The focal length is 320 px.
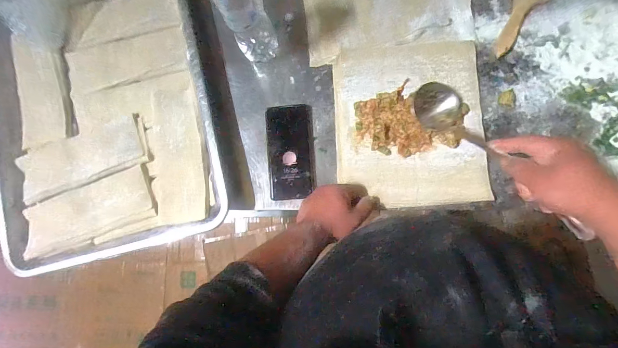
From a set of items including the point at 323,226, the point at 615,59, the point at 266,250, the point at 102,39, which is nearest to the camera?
the point at 266,250

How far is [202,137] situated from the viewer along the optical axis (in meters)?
0.55

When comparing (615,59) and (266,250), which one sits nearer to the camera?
(266,250)

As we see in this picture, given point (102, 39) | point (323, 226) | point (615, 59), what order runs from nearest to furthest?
point (323, 226) → point (615, 59) → point (102, 39)

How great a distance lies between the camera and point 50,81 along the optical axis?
1.996ft

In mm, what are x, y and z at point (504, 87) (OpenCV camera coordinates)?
(334, -147, 554)

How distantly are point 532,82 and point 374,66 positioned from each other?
26.6 cm

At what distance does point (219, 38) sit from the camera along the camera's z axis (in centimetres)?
57.8

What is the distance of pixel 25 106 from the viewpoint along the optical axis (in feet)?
2.02

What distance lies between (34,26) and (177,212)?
1.476 feet

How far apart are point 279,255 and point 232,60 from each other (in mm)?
363

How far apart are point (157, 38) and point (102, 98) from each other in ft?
0.49

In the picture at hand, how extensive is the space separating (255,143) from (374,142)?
20.7cm

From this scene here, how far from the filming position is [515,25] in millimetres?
552

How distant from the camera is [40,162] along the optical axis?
1.900ft

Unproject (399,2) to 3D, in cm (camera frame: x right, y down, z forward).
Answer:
(16.3, -30.6, 58.0)

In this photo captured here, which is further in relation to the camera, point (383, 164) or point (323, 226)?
point (383, 164)

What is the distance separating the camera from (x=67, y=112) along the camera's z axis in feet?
1.98

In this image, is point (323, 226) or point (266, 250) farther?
point (323, 226)

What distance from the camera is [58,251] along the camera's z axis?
543 millimetres

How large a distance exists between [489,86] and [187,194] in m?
0.55

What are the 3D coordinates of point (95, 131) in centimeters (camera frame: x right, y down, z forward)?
(-38.2, -7.7, 57.9)

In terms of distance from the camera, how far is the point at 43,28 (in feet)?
1.98
